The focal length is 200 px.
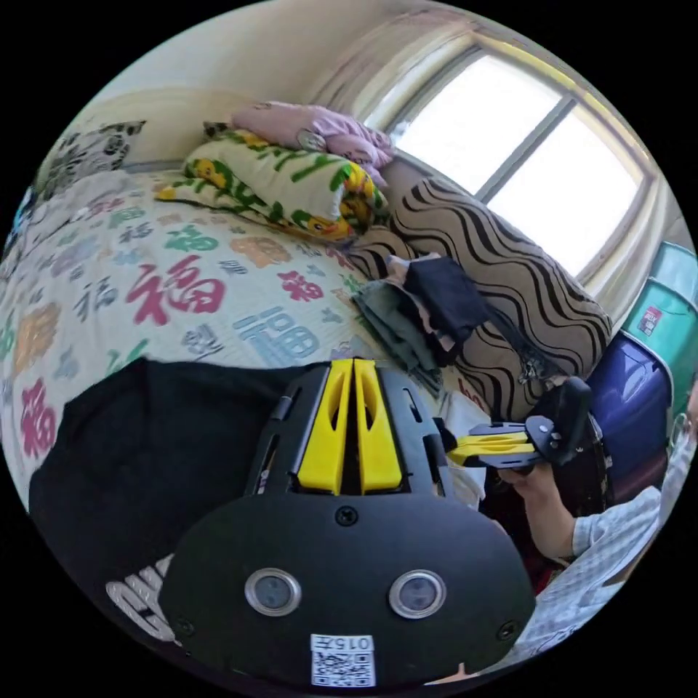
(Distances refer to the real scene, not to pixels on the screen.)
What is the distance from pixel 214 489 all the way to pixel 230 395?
0.176 meters

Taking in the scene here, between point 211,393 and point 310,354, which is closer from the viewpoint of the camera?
point 211,393

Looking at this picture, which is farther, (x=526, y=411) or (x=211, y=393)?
(x=526, y=411)

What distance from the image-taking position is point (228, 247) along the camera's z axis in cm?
62.1

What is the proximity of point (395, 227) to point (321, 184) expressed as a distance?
0.482 m

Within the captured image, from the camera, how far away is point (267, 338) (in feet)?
1.629

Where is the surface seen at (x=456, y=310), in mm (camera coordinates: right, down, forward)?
(348, -156, 625)

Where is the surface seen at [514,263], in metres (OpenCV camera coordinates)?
(0.778, -0.450, 0.736)

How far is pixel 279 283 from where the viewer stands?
65.3 centimetres

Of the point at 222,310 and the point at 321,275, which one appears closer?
the point at 222,310

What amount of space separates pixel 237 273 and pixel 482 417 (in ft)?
3.364

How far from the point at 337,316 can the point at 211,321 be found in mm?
407

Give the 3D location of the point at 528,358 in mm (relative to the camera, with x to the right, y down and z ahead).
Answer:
(941, 6, 850)

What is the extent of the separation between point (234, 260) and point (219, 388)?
49.5 centimetres

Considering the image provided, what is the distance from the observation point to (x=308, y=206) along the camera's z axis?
74.9 centimetres

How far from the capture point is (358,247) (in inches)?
41.56

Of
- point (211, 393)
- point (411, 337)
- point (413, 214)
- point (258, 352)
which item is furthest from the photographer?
point (413, 214)

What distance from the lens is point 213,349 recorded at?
396 mm

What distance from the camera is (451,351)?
730 mm

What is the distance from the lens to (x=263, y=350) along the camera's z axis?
0.471 m

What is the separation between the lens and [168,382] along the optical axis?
283 mm

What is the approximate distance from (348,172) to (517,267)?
0.884m

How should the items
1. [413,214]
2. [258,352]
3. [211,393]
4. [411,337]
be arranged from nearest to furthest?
1. [211,393]
2. [258,352]
3. [411,337]
4. [413,214]
